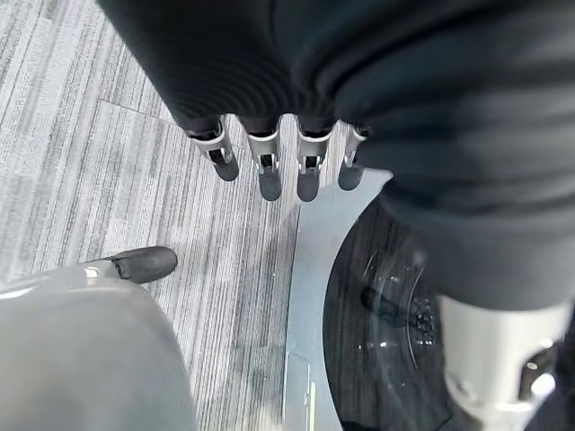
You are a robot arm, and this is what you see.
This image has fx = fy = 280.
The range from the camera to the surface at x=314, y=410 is 51.1 cm.
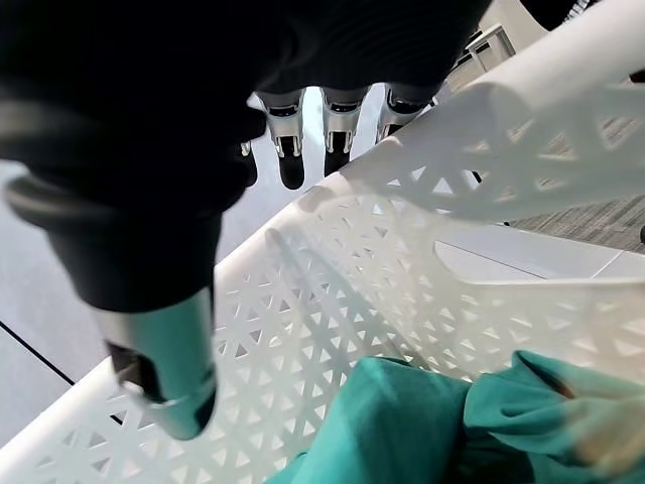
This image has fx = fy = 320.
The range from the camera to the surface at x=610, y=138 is 7.2 cm.
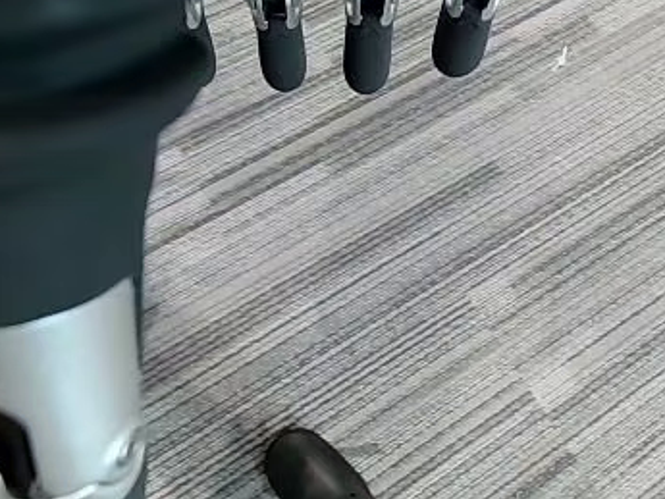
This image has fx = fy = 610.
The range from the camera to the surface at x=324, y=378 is 59.0 cm.
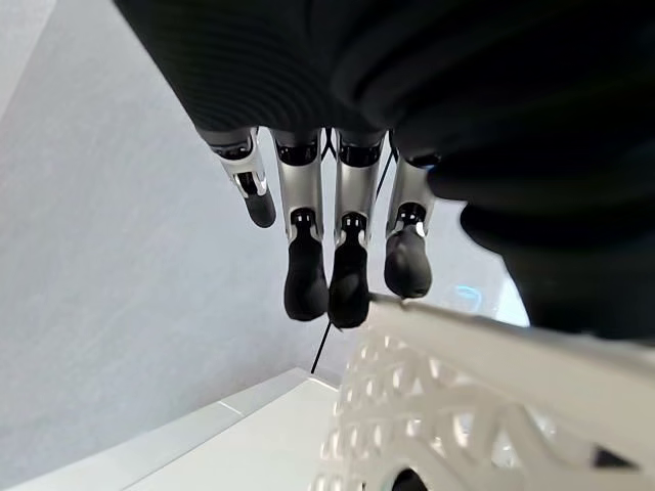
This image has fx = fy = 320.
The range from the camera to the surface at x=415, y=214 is 12.8 cm.
